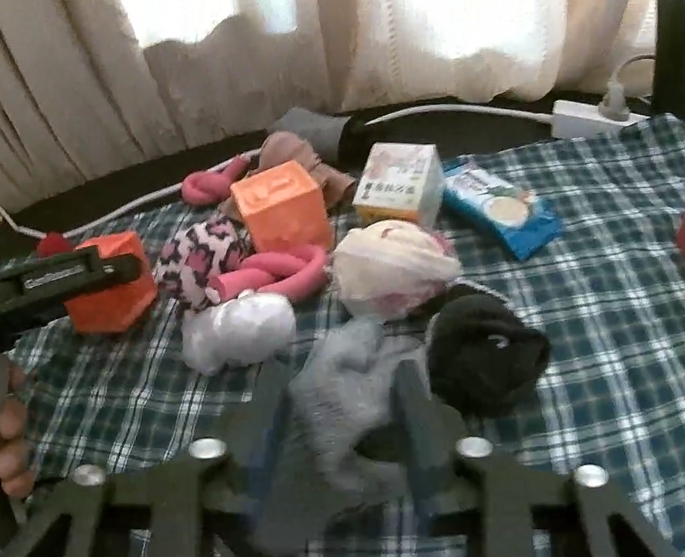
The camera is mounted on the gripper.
From where this photo was taken, how far away is the small carton @ (401, 192)? (Unit: millimetres) Leave out the unit.
243
For the log: distance between the curtain @ (84, 19) and the black sock @ (483, 352)? (Unit: millimetres) Leave out the unit.
545
What's the z-distance of the spot at (573, 39) from the camera? (Unit: millimetres) Leave out the unit.
336
the depth at the blue packet @ (503, 212)? (Unit: millimetres) Leave out the unit.
247
